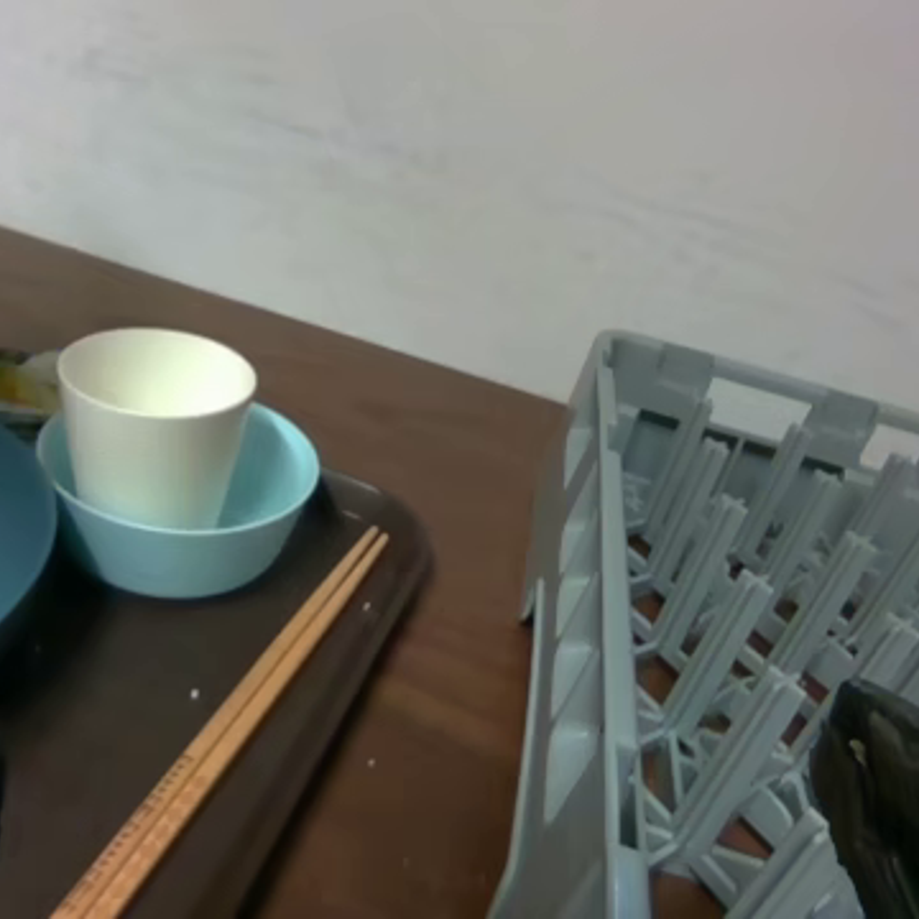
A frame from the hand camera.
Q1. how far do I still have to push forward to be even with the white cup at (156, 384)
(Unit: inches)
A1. 10.1

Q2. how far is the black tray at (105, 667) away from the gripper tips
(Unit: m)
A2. 0.243

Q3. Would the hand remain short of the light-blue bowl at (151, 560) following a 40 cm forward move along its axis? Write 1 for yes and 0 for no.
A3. 0

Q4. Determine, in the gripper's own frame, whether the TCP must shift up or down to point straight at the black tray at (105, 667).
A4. down

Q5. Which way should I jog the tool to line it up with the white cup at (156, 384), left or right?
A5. left

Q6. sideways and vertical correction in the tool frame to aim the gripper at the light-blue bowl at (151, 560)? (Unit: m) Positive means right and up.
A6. (-0.098, -0.103)

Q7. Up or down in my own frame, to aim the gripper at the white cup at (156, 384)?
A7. down

